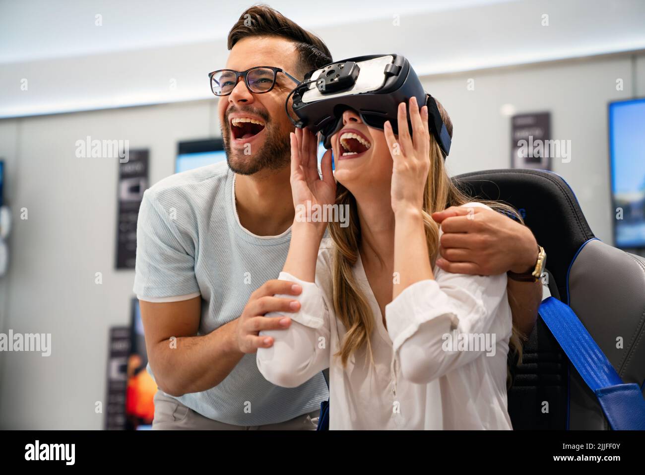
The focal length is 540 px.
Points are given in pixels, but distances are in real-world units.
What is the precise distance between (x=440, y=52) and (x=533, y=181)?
195 cm

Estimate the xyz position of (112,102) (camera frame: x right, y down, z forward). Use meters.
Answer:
(-1.37, -0.88, 3.54)

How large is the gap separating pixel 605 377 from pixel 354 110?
674mm

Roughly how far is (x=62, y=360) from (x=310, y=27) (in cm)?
259

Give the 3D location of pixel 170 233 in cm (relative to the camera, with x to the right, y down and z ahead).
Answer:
(-39, -1, 137)

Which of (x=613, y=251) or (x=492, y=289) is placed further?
(x=613, y=251)

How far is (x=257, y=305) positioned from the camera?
3.11ft

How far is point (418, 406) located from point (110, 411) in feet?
9.24

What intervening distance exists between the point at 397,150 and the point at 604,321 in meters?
0.55

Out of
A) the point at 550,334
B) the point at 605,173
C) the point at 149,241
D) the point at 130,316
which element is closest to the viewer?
the point at 550,334

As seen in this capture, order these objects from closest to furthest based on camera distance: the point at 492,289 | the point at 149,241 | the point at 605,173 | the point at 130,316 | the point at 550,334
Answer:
the point at 492,289
the point at 550,334
the point at 149,241
the point at 605,173
the point at 130,316

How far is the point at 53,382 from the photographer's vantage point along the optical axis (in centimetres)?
346

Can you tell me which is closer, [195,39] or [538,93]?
[538,93]

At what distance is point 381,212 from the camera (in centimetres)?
106

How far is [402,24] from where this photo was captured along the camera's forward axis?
3.00m

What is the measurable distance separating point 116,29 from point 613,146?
2.91 meters

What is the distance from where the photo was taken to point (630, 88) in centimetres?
258

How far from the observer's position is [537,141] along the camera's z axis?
267 cm

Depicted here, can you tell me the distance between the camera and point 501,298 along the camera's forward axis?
93 centimetres

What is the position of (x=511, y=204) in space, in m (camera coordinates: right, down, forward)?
(0.42, -0.07, 1.20)

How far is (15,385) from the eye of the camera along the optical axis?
3.54m

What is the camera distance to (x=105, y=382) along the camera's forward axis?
10.9 feet

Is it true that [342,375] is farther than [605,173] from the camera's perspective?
No
